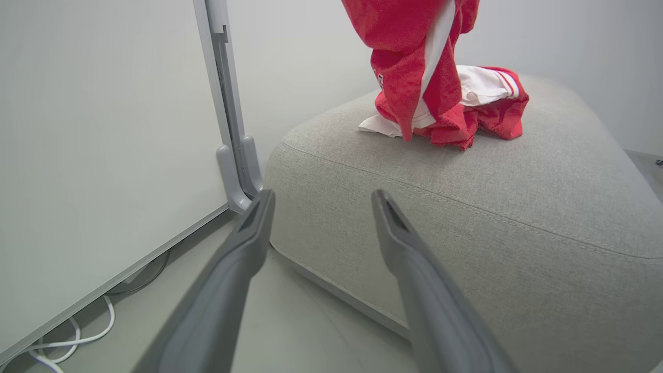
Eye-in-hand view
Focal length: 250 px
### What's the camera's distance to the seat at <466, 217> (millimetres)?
Somewhere near 279 mm.

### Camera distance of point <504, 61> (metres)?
About 0.984 m.

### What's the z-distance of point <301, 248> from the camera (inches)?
Roughly 17.8 in.

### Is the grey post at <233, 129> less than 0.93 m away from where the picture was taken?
yes

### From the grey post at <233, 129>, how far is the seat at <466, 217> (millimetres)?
Best guess: 584 mm.

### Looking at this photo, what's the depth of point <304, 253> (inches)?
The depth is 17.9 in.

